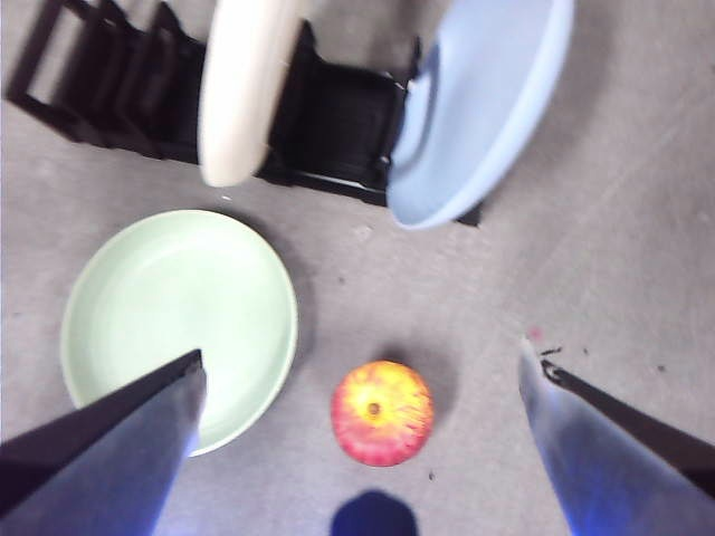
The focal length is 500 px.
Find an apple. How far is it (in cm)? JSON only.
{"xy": [382, 411], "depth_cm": 33.3}
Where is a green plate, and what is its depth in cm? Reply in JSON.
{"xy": [178, 313], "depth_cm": 43.4}
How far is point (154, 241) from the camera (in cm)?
43.9
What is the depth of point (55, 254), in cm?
46.6
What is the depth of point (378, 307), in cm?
41.1
